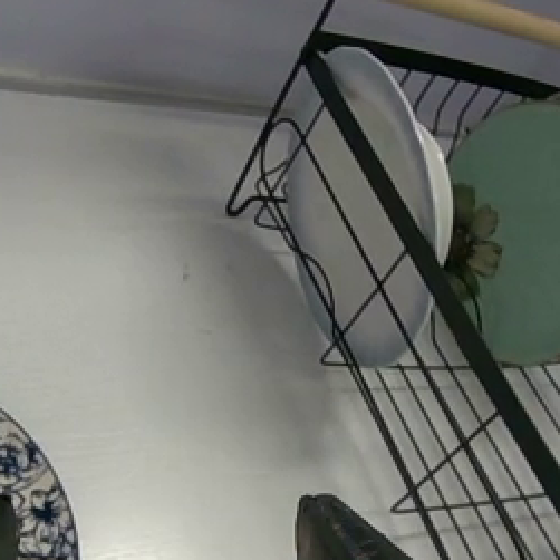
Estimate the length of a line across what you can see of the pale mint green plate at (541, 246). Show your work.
Physical size ≈ 19.0 cm
Opposite edges: (541, 103), (541, 362)
Size in the image = 362 - 103 = 259 px
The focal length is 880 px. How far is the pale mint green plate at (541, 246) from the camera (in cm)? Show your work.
Depth = focal length · physical size / size in the image = 880 · 19.0 / 259 = 64.6 cm
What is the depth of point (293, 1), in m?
0.744
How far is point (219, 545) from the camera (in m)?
0.498
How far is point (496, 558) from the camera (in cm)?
59.3
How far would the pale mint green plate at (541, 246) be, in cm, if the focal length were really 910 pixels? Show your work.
Depth = focal length · physical size / size in the image = 910 · 19.0 / 259 = 66.8 cm
